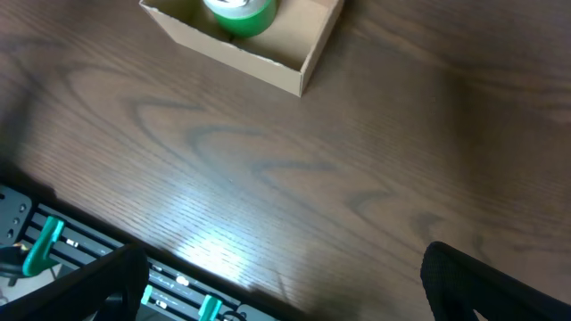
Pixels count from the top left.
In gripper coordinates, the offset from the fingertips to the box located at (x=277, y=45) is 1.1 centimetres left, 4.8 centimetres up and 35.0 centimetres forward.
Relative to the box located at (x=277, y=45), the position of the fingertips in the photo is lower.
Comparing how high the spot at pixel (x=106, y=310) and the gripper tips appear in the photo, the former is lower.
